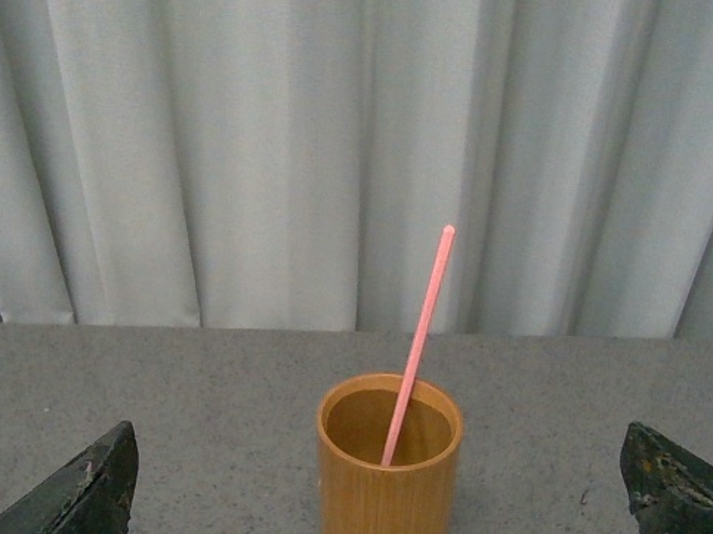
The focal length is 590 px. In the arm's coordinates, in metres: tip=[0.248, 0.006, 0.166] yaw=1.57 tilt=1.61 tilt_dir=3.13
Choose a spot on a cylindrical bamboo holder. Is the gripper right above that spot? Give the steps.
Cylindrical bamboo holder: pixel (388, 521)
Spot straight below the gripper: below the image
Gap right in the image: about 0.024 m
Gap up in the image: about 0.150 m
Image right, in the arm's axes = (cos(yaw), sin(yaw)) = (cos(1.57), sin(1.57)) = (0.001, 1.000)
Image up, in the arm's axes = (-sin(yaw), cos(yaw)) = (-1.000, 0.001)
Move = gap right * image right + gap up * image up = 0.024 * (0.001, 1.000) + 0.150 * (-1.000, 0.001) = (-0.150, 0.024) m
Goal = tip + move = (0.248, 0.006) + (-0.150, 0.024) = (0.098, 0.030) m
Length of the move = sqrt((-0.150)^2 + 0.024^2) = 0.152 m
Lined up (within 0.02 m)? 0.152 >= 0.02, so no
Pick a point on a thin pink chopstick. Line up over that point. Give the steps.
Thin pink chopstick: pixel (419, 342)
Spot straight below the gripper: below the image
Gap right in the image: about 0.049 m
Gap up in the image: about 0.225 m
Image right, in the arm's axes = (cos(yaw), sin(yaw)) = (cos(1.57), sin(1.57)) = (0.001, 1.000)
Image up, in the arm's axes = (-sin(yaw), cos(yaw)) = (-1.000, 0.001)
Move = gap right * image right + gap up * image up = 0.049 * (0.001, 1.000) + 0.225 * (-1.000, 0.001) = (-0.225, 0.049) m
Goal = tip + move = (0.248, 0.006) + (-0.225, 0.049) = (0.023, 0.055) m
Length of the move = sqrt((-0.225)^2 + 0.049^2) = 0.230 m
Lined up before the move (within 0.02 m)? 0.230 >= 0.02, so no
